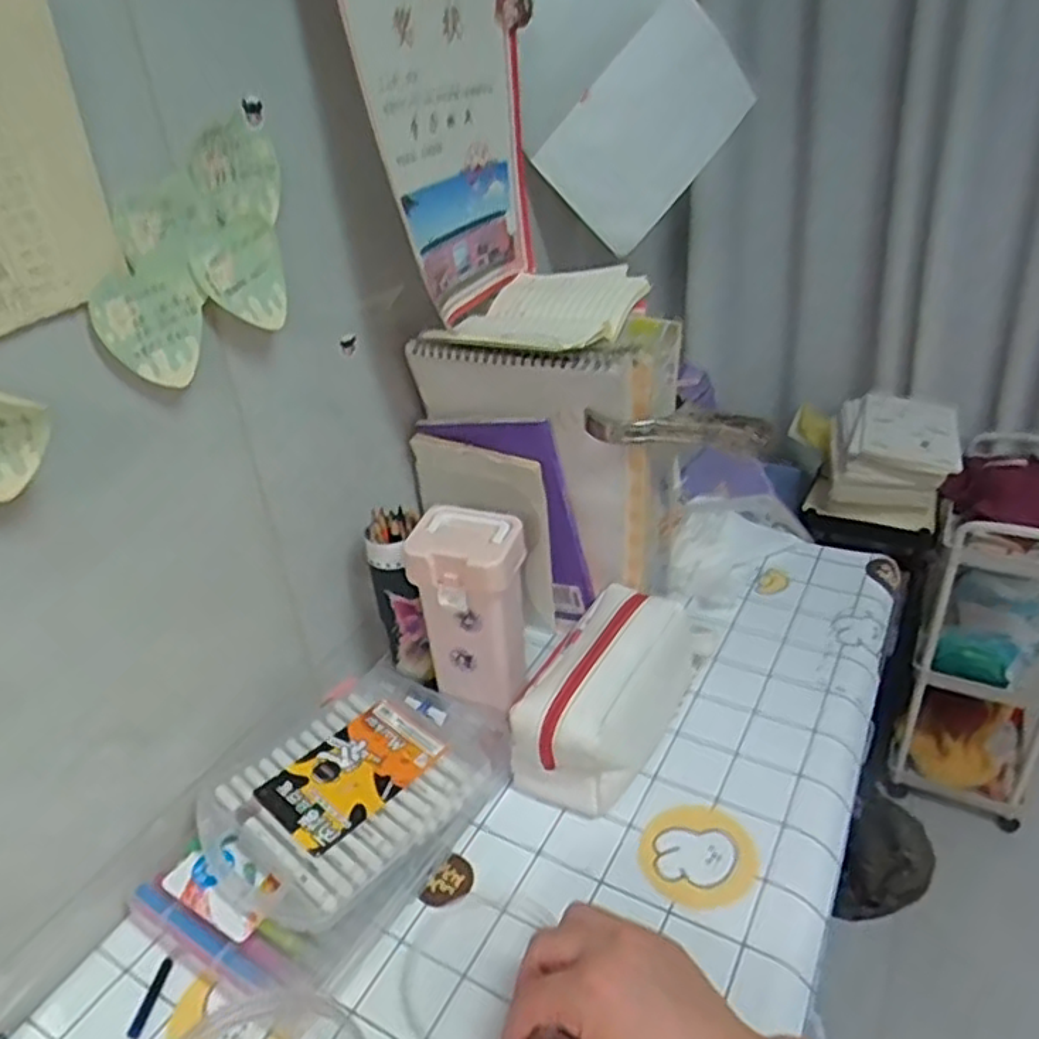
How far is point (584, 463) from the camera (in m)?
0.691
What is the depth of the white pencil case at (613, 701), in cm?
64.3
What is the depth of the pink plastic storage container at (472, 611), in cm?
64.4
